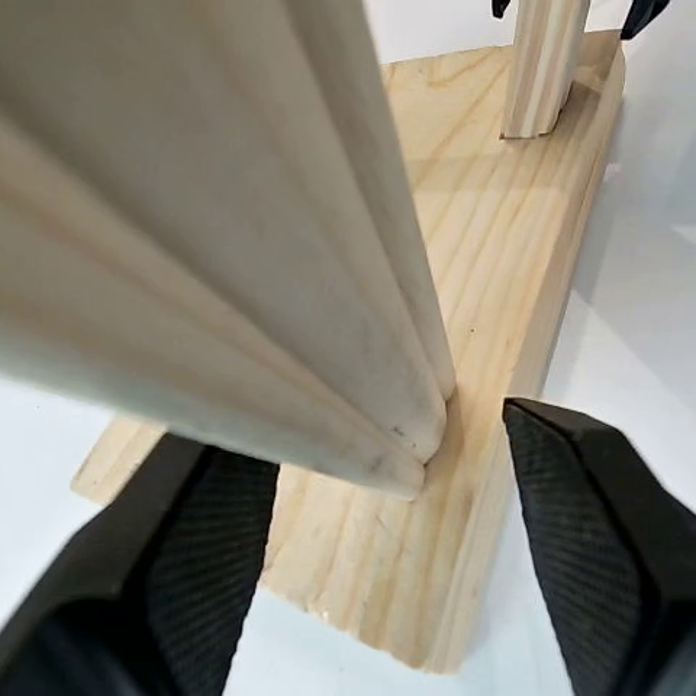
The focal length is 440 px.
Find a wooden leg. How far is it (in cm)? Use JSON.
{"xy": [548, 29], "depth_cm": 15.2}
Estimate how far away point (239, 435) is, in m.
0.06
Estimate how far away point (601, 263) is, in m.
0.16
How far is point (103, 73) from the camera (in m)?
0.04
